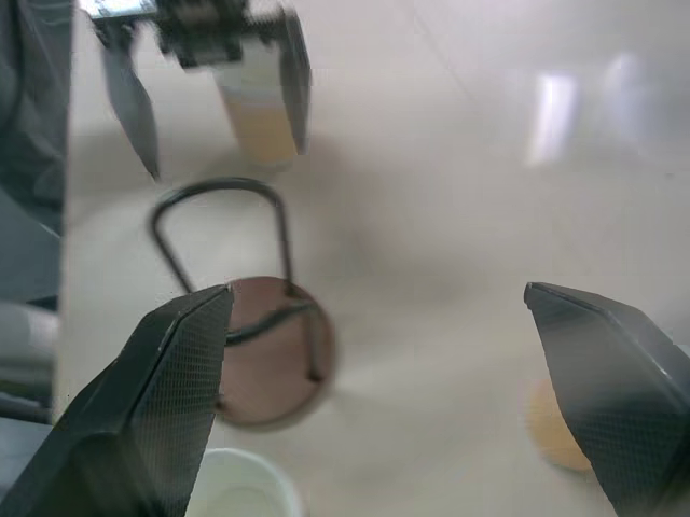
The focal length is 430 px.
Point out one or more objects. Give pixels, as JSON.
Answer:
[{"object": "holder", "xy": [259, 344]}]

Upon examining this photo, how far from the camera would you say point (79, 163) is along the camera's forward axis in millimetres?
377

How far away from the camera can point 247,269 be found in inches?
12.55

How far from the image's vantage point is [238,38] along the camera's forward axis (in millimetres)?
221

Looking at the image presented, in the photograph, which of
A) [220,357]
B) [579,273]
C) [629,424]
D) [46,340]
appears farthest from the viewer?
[46,340]

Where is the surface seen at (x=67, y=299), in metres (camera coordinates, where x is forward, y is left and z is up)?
(0.312, 0.202, -0.031)

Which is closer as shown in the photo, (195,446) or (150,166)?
(195,446)

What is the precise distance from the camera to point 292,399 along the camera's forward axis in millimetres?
276

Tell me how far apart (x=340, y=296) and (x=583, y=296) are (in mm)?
236

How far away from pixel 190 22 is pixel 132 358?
0.656 feet

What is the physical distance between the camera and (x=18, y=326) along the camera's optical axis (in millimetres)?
419

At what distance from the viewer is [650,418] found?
63 millimetres

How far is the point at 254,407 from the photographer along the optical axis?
27.0cm

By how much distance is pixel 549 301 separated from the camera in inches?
3.62

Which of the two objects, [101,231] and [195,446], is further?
[101,231]

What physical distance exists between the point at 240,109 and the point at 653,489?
32.9 centimetres

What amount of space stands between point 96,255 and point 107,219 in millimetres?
35

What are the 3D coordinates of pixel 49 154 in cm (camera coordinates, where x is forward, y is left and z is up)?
(90.9, 62.8, 22.5)
